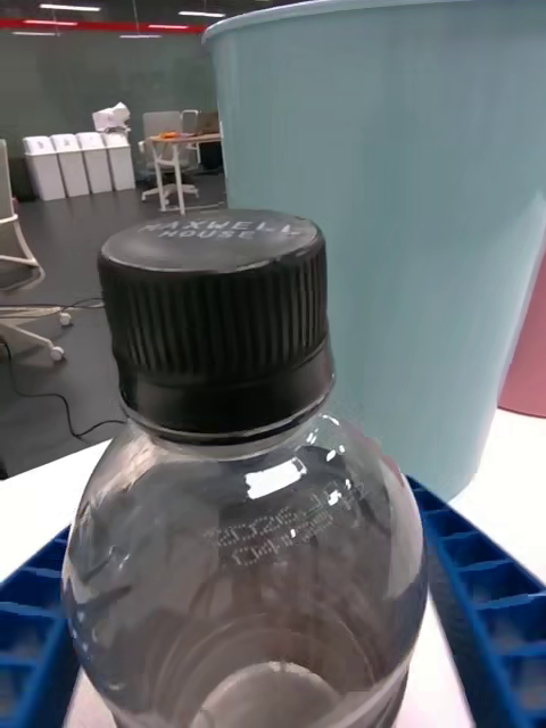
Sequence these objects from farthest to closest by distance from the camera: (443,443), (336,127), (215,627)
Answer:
1. (443,443)
2. (336,127)
3. (215,627)

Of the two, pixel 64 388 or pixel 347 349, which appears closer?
pixel 347 349

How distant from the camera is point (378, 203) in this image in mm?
152

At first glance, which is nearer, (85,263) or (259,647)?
(259,647)

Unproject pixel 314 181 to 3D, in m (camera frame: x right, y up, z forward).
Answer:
(0.015, 0.065, 0.156)

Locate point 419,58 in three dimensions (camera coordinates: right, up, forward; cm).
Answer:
(4.3, 9.0, 12.9)

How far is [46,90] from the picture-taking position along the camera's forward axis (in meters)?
5.389

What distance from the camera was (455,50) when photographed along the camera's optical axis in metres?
0.128

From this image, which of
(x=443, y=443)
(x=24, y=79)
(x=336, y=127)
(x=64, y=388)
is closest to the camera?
(x=336, y=127)

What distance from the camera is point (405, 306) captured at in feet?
0.564

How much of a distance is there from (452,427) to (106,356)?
6.881 ft

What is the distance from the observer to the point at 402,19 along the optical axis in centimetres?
12.5

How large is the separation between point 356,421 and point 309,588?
0.130 meters

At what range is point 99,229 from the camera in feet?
13.795

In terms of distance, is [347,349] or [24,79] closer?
[347,349]

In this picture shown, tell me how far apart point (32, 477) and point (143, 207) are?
202.16 inches

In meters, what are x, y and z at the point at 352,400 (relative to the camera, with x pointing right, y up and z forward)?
(0.037, -0.016, 0.201)

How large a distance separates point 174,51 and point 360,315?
7.310 metres

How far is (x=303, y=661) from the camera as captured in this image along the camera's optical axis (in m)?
0.084

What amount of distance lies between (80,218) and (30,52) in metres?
2.403

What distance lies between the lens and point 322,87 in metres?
0.140

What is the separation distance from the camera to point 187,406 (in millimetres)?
77

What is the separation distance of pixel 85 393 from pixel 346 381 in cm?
183.9
